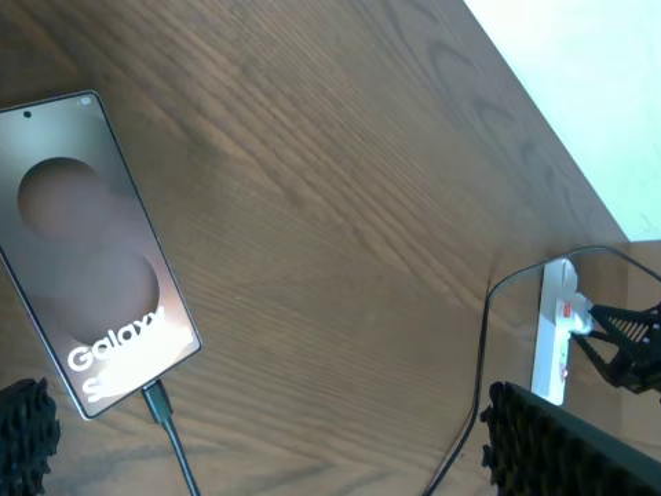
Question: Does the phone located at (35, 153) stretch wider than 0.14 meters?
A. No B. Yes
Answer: A

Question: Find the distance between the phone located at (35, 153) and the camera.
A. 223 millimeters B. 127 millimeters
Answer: A

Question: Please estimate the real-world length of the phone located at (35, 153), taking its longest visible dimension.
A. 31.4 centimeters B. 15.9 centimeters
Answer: B

